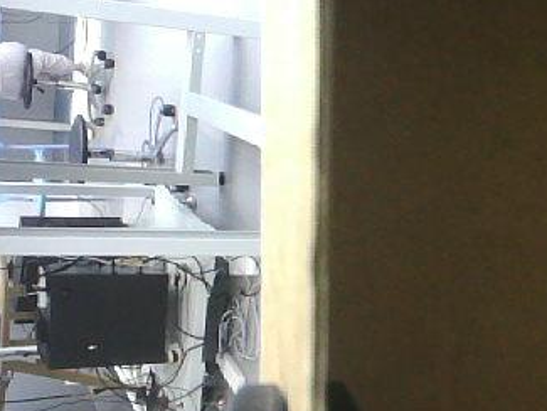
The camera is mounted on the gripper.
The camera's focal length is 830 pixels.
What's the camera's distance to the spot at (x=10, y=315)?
About 331.8 centimetres from the camera.
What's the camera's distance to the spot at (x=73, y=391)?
About 339.6 centimetres from the camera.
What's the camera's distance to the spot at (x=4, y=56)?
About 422.9 centimetres from the camera.
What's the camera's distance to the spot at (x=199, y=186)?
About 301.5 centimetres from the camera.
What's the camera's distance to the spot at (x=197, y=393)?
About 275.3 centimetres from the camera.
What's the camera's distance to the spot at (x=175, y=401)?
About 288.4 centimetres from the camera.
